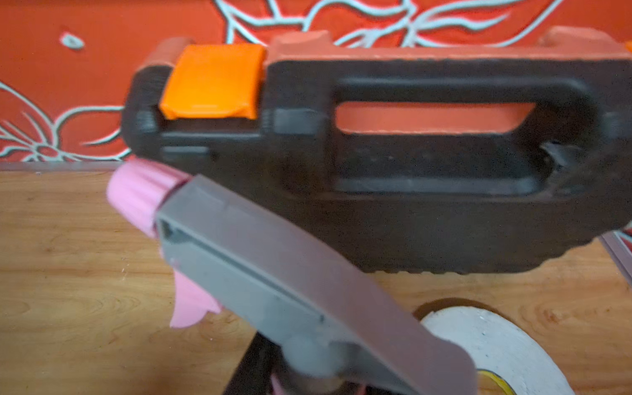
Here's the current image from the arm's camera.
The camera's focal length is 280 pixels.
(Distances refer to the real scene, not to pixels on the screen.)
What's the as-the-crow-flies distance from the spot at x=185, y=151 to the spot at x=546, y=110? 6 inches
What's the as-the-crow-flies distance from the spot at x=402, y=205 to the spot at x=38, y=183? 17 inches
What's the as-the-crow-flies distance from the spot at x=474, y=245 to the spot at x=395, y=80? 5 inches
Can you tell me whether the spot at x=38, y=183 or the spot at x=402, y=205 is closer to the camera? The spot at x=402, y=205
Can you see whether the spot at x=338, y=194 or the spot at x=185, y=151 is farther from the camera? The spot at x=338, y=194
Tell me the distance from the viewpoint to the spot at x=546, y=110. 5 inches
